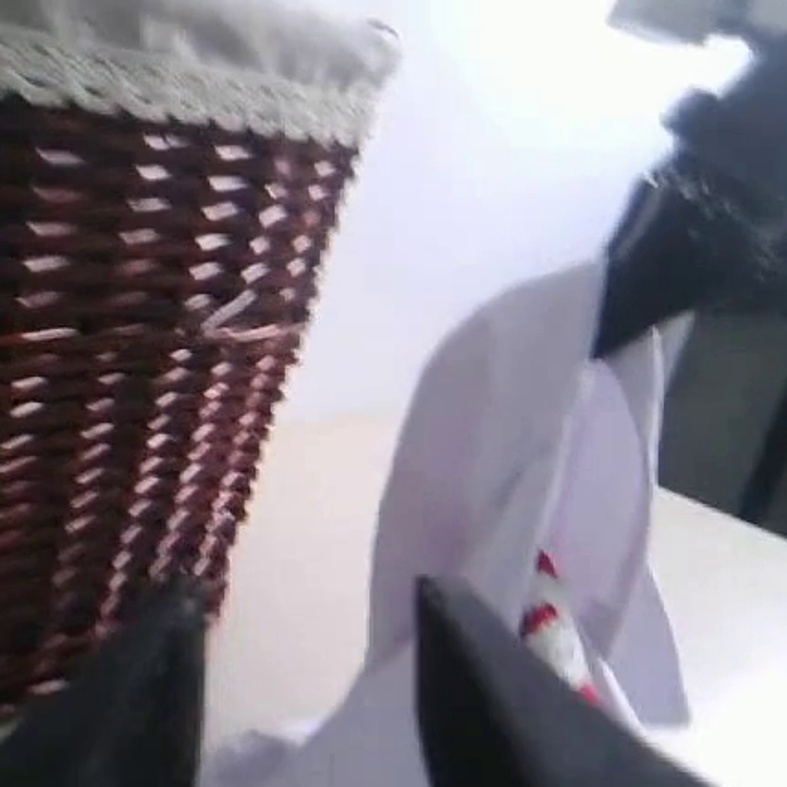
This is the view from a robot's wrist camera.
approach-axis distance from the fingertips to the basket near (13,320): 24.8cm
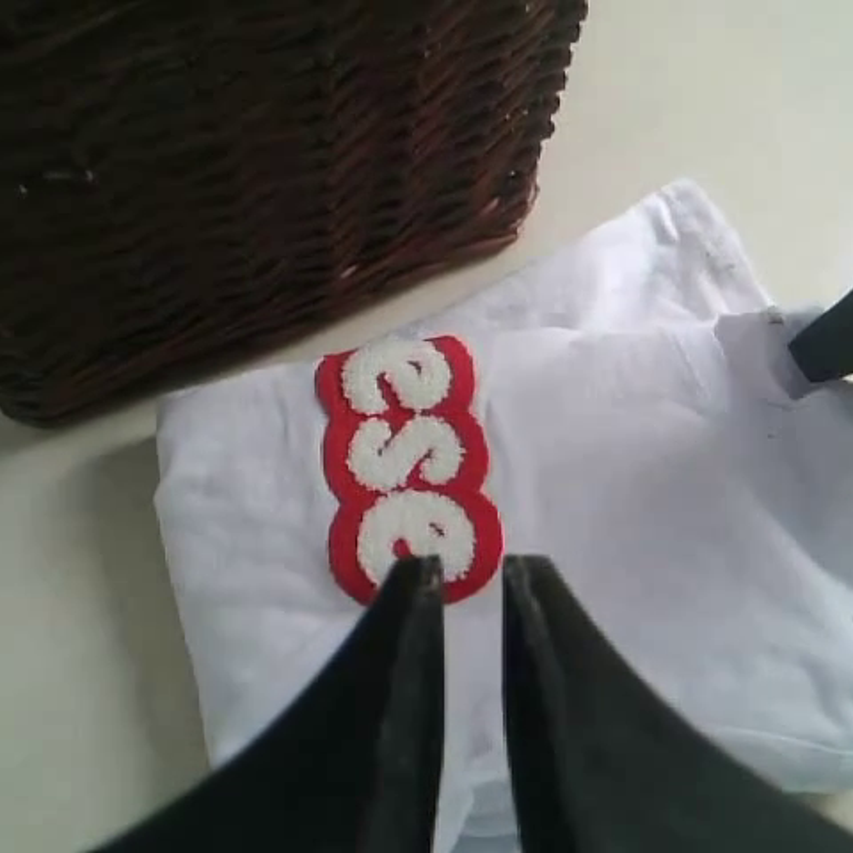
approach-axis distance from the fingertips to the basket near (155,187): 20.1cm
